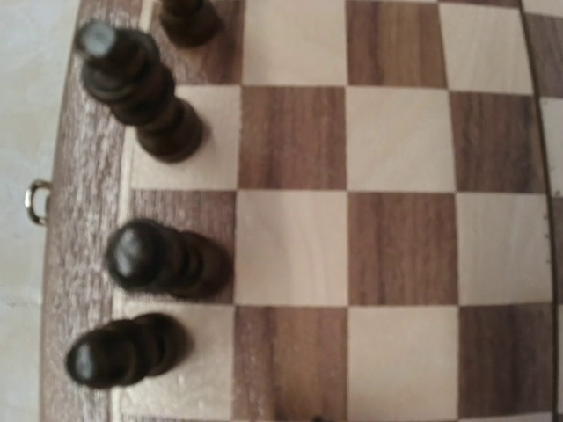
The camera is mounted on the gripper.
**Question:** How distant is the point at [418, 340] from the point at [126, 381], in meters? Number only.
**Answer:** 0.073

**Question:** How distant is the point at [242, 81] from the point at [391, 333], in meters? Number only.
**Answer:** 0.081

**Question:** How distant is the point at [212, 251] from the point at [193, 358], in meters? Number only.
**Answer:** 0.028

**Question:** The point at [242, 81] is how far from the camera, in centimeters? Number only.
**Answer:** 12.5

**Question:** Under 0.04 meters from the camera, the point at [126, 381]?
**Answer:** nope

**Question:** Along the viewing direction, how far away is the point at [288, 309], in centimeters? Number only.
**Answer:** 11.4

